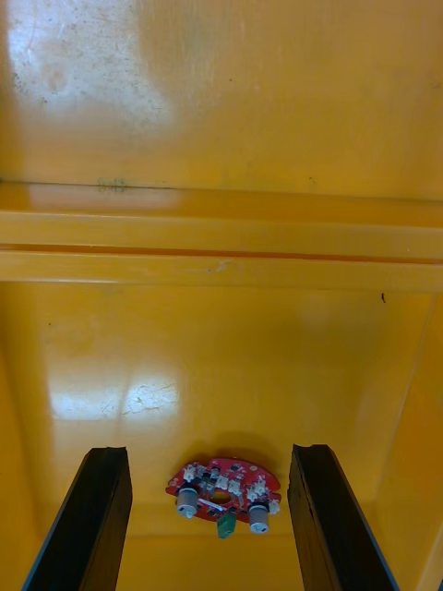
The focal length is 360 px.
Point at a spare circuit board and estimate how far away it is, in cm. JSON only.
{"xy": [224, 485], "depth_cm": 29.2}
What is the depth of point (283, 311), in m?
0.252
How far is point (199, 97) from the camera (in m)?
0.202
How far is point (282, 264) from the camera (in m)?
0.172
